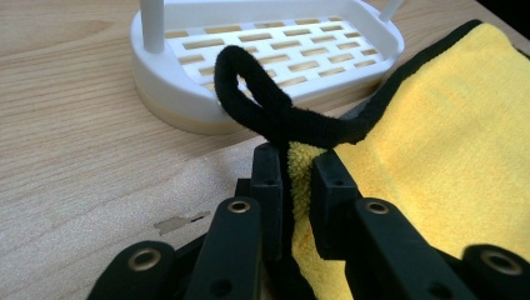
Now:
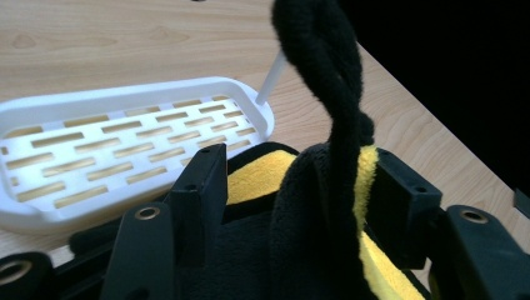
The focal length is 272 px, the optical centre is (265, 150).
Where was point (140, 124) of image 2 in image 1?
[271, 36]
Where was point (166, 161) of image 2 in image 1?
[305, 72]
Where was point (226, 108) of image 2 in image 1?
[344, 28]
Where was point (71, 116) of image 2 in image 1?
[210, 24]
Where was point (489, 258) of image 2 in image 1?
on the gripper
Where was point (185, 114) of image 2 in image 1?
[309, 31]
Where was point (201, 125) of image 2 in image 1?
[327, 42]
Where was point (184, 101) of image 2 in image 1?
[304, 20]
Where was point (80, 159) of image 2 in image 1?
hidden
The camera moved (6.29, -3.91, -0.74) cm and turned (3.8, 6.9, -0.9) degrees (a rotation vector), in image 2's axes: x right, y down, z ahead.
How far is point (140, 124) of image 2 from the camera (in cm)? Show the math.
Match in image 1: (271, 36)
Lens distortion: small
Without the rotation = (271, 36) rotated by (-3.8, -6.9, 0.9) degrees = (240, 56)
Shift in x = 240 - 140 = 100 px
Pixels from centre = 240 - 265 = -25 px
Depth = (focal length * move right - pixels from centre * move ahead) / shift = (272 * 6.29 - (-25) * (-0.74)) / 100 = (1710.88 - 18.5) / 100 = 1692.38 / 100 = 16.9 cm
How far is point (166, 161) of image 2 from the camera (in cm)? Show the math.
Match in image 1: (305, 72)
Lens distortion: small
Without the rotation = (305, 72) rotated by (-3.8, -6.9, 0.9) degrees = (273, 92)
Shift in x = 273 - 166 = 107 px
Pixels from centre = 273 - 265 = 8 px
Depth = (focal length * move right - pixels from centre * move ahead) / shift = (272 * 6.29 - 8 * (-0.74)) / 107 = (1710.88 - (-5.92)) / 107 = 1716.8 / 107 = 16.0 cm
